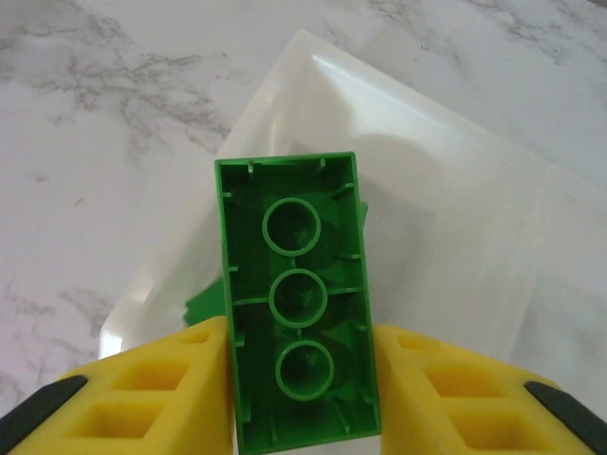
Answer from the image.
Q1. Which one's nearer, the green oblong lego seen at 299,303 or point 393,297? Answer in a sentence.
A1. The green oblong lego seen at 299,303 is nearer the lens.

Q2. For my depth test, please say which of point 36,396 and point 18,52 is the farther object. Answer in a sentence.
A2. Point 18,52 is the more distant one.

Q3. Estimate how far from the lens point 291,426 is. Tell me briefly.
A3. 8.5 cm, roughly.

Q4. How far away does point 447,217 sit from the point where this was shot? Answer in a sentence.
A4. It's about 22.4 cm away.

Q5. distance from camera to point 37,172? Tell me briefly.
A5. Estimated at 20.8 cm.

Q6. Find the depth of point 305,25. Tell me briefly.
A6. 25.1 cm or so.

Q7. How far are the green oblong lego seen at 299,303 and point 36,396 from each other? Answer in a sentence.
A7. My estimate is 5.6 cm.

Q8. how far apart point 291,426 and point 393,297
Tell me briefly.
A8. About 14.0 cm.

